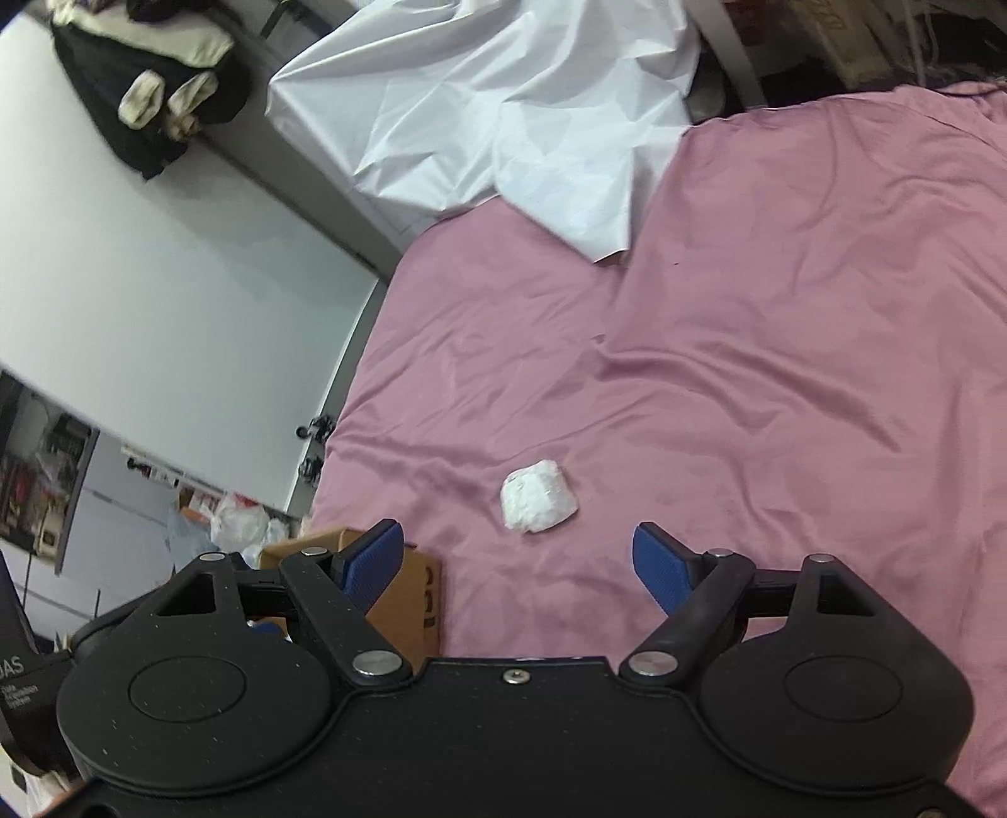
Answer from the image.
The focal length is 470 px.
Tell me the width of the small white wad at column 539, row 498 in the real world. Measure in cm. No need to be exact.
About 5 centimeters.
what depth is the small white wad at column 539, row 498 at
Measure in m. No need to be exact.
About 0.29 meters.
